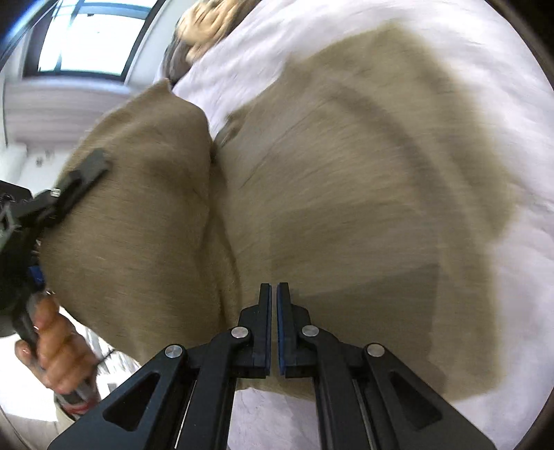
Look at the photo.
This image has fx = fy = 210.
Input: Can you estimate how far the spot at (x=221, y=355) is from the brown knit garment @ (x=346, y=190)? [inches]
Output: 4.4
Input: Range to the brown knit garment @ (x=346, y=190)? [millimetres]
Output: 123
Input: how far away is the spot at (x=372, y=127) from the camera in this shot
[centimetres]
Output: 11.4
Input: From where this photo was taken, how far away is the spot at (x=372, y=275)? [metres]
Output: 0.110
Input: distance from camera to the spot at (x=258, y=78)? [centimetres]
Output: 21.8
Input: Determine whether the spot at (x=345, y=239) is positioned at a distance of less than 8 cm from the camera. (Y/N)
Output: N
